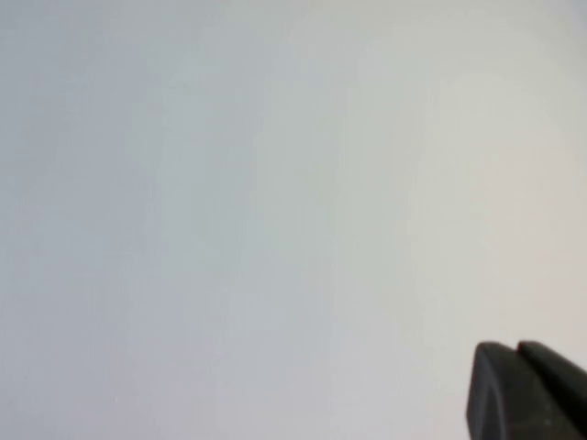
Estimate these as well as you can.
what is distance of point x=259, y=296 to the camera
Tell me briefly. It's 614 millimetres away.
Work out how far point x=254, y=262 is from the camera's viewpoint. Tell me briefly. 616 millimetres.
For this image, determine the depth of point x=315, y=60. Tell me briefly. It's about 642 millimetres away.
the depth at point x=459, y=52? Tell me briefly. Somewhere near 668 millimetres.
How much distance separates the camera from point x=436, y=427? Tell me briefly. It's about 624 millimetres away.
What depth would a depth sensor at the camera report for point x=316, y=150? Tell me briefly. It's roughly 636 millimetres from the lens.
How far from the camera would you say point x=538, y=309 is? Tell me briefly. Estimated at 649 millimetres.
